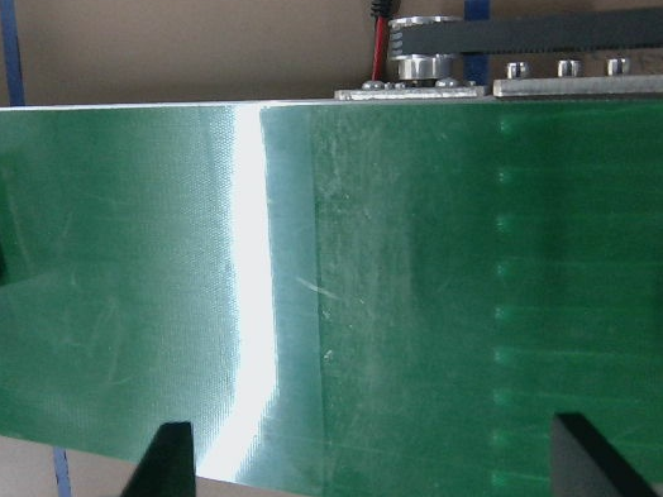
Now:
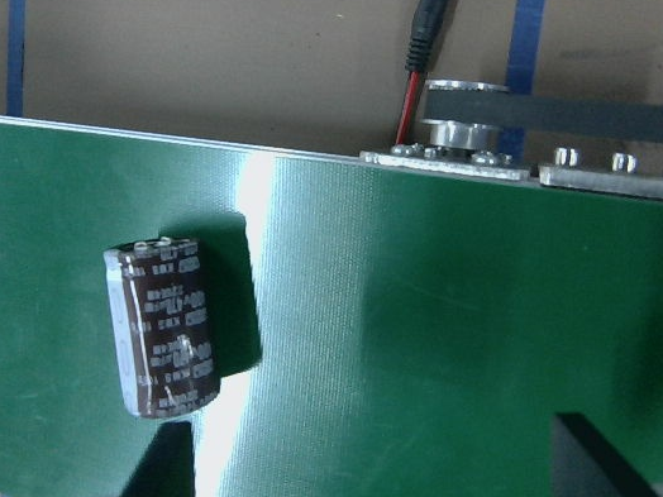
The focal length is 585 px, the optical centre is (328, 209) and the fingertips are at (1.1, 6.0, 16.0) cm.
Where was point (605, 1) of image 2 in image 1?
out of view
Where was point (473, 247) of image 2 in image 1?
[444, 163]
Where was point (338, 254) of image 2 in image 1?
[324, 192]
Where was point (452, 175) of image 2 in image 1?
[416, 100]
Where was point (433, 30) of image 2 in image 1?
out of view
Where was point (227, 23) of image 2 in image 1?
out of view
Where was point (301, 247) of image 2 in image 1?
[290, 188]
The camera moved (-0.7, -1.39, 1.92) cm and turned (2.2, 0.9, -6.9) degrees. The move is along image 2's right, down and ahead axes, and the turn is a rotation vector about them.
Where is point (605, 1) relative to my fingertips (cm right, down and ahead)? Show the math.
Same point in image 1: out of view, so can't triangulate
Depth by eye ≈ 21.0 cm
Right of the camera = (x - centre x) × depth / focal length = (605 - 328) × 21.0 / 585 = 9.9 cm
Down from the camera = (y - centre y) × depth / focal length = (1 - 209) × 21.0 / 585 = -7.5 cm
Offset = (right, down, depth) - fingertips = (9.9, -7.5, 21.0) - (1.1, 6.0, 16.0) = (8.8, -13.5, 5.0) cm
Between the fingers? no
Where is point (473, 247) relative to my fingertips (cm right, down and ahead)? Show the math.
Same point in image 1: (444, 163)
Lens distortion: small
Without the rotation = (444, 163) rotated by (-2.2, -0.9, 6.9) degrees = (438, 199)
Disparity in y = 199 - 247 = -48 px
Pixels from centre = 199 - 209 = -10 px
Depth = (focal length × move down - pixels from centre × move ahead) / disparity = (585 × (-1.39) - (-10) × 1.92) / (-48) = (-813.15 - (-19.2)) / (-48) = -793.95 / (-48) = 16.5 cm
Right of the camera = (x - centre x) × depth / focal length = (473 - 328) × 16.5 / 585 = 4.1 cm
Down from the camera = (y - centre y) × depth / focal length = (247 - 209) × 16.5 / 585 = 1.1 cm
Offset = (right, down, depth) - fingertips = (4.1, 1.1, 16.5) - (1.1, 6.0, 16.0) = (3.0, -4.9, 0.5) cm
Between the fingers? no
